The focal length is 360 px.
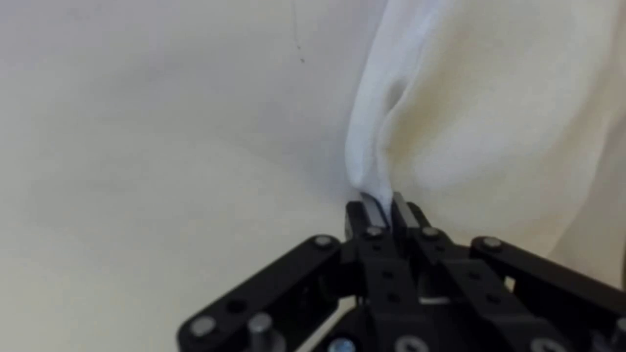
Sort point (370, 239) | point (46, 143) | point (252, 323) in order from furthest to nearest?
point (46, 143), point (370, 239), point (252, 323)

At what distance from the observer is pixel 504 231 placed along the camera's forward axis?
0.21 meters

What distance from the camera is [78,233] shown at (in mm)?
185

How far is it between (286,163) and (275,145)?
0.01 metres

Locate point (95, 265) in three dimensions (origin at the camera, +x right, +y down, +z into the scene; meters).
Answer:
(-0.117, 0.048, 0.193)

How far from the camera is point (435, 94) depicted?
0.606 ft

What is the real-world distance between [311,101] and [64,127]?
0.391 ft

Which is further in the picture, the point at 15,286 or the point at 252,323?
the point at 15,286

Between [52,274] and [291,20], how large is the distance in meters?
0.18

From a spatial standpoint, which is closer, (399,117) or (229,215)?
(399,117)

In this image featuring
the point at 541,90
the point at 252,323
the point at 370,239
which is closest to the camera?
the point at 252,323

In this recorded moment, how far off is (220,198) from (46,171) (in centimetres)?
8.3

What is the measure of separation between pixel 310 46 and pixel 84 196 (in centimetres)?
13.7

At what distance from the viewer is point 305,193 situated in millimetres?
208

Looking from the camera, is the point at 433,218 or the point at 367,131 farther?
the point at 433,218

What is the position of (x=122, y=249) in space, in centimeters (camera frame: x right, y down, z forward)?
(-10.3, 3.9, 19.3)

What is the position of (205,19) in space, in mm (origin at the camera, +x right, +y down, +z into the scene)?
(-51, -74, 169)

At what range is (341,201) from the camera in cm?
21.5

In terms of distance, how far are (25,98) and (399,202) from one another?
0.571ft

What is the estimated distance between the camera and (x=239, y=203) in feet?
0.66

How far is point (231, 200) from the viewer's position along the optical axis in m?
0.20

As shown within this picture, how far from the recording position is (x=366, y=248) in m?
0.12

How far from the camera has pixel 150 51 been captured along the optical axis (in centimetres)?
16.8
